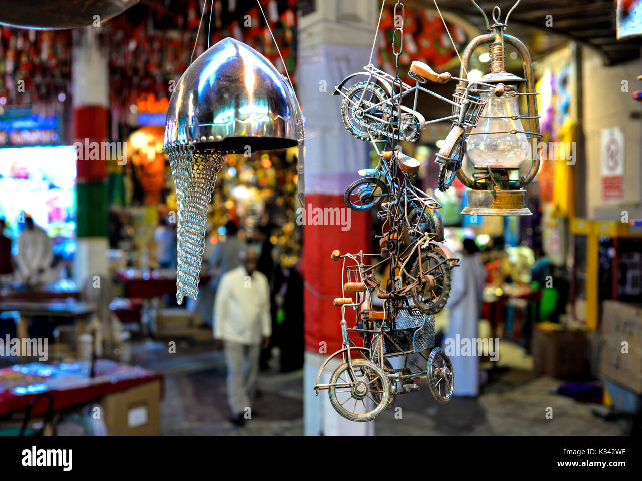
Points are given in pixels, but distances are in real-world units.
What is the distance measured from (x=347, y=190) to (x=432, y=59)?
7132 millimetres

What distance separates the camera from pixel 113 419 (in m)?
4.94

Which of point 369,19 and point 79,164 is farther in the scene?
point 79,164

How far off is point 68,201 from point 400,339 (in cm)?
1646

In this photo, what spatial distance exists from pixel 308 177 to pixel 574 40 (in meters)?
4.42

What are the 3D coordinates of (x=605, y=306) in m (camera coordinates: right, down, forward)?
(2.59, 0.60, 5.91)

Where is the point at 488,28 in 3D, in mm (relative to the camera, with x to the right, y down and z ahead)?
(466, -589, 1804)

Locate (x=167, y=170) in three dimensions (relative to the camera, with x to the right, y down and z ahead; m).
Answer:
(-3.29, -1.51, 13.91)

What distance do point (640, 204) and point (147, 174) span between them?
1019 cm

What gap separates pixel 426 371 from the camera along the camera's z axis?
1.81 m

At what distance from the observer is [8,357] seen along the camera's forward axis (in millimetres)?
9040

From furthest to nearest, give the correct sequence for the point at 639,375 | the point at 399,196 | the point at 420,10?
the point at 420,10, the point at 639,375, the point at 399,196

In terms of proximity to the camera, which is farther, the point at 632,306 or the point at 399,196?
the point at 632,306

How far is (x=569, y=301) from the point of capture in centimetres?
945

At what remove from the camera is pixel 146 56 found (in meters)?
9.95

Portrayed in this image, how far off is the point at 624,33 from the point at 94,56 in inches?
340

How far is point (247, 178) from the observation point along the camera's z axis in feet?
42.3

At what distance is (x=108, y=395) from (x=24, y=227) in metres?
5.77

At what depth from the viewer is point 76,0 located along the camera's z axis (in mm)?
2154

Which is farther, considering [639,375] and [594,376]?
[594,376]

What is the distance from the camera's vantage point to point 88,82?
9.36 metres

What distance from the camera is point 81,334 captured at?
7922mm

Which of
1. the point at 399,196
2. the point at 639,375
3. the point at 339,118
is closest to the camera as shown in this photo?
the point at 399,196
